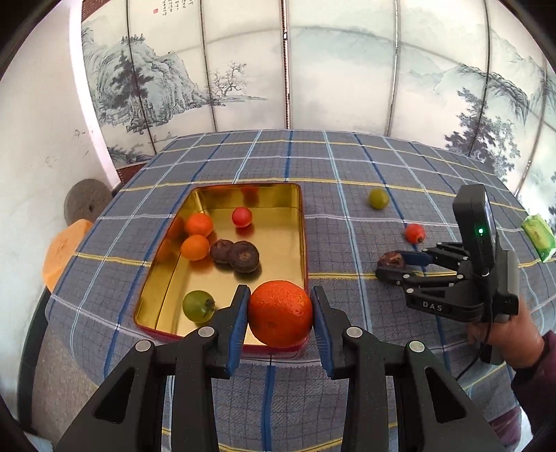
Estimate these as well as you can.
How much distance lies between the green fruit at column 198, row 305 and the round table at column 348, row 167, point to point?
41.5 cm.

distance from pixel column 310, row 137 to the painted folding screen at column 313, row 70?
45.0 cm.

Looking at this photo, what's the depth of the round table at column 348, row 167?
45.3 cm.

